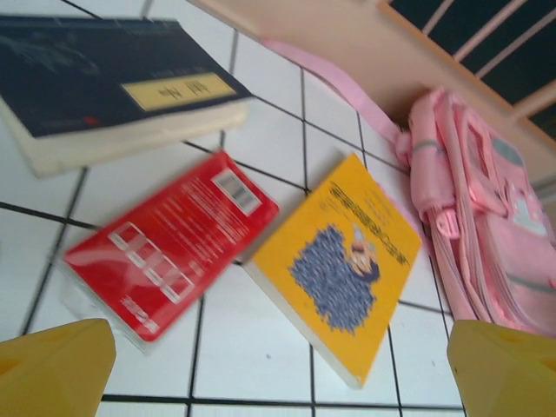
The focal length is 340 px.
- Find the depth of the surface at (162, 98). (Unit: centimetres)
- ~26.9 centimetres
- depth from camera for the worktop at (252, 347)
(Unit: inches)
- ~10.1 inches
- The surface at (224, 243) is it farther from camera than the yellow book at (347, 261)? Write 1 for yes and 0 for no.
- 0
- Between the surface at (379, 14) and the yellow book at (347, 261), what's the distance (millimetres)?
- ~326 millimetres
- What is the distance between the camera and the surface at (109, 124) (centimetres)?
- ~23.2 centimetres
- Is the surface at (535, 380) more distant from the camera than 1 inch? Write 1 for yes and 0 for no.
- 1
